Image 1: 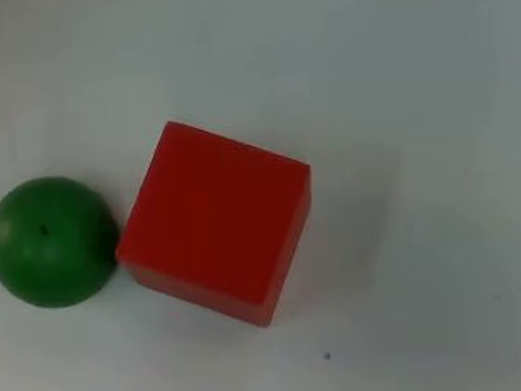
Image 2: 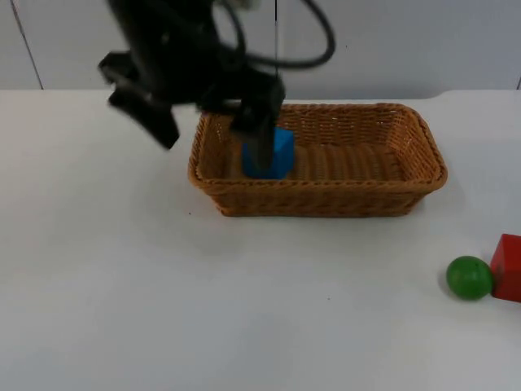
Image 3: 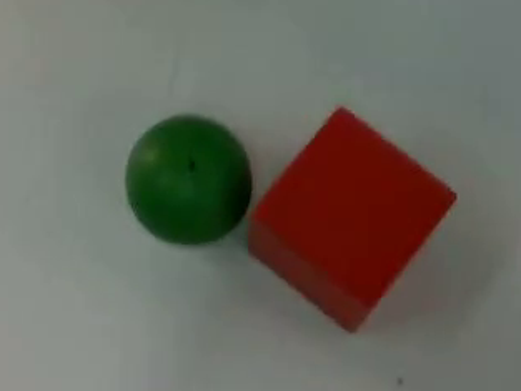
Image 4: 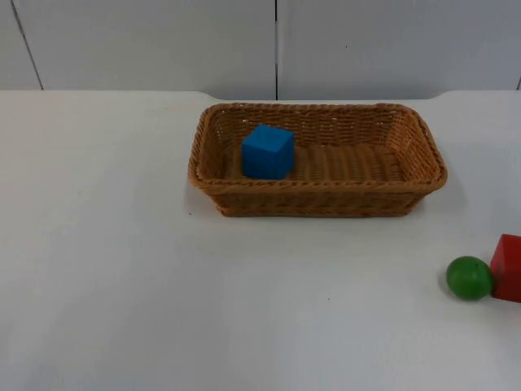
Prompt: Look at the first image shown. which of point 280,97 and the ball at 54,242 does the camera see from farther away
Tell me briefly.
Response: I think point 280,97.

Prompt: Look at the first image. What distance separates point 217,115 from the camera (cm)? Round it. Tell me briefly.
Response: The camera is 38 cm from point 217,115.

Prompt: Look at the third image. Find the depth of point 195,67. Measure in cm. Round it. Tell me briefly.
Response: 39 cm or so.

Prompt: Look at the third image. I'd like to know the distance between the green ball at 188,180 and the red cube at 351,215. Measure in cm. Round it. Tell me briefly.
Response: I get 5 cm.

